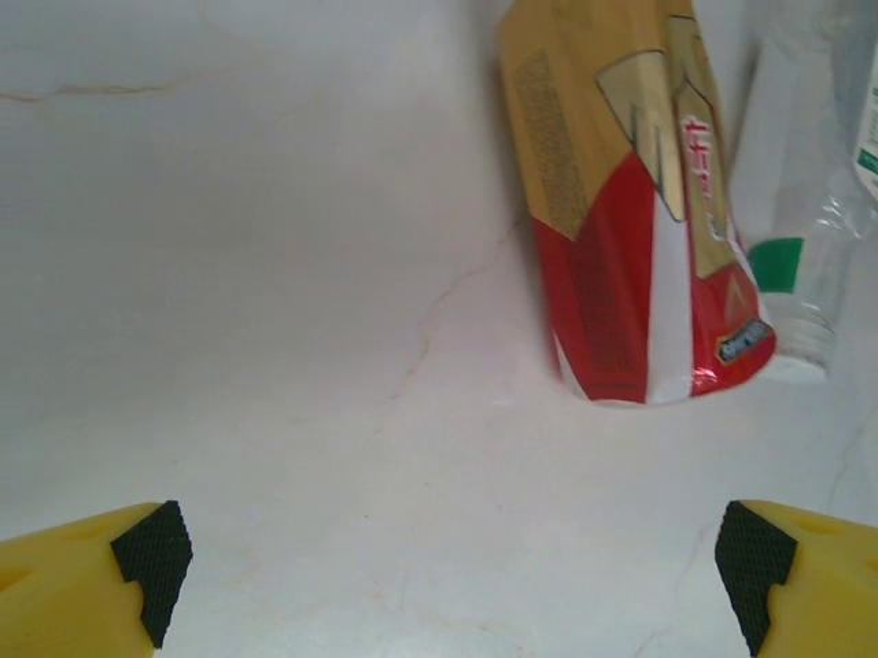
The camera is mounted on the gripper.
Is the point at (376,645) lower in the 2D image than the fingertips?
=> Yes.
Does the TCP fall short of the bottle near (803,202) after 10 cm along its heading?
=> Yes
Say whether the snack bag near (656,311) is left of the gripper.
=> No
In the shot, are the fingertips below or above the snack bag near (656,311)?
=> The fingertips appear below the snack bag near (656,311) in the shot.
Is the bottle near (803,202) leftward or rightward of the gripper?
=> Right, judging by the image.
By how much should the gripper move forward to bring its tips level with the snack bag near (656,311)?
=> 8 cm from the fingertips.
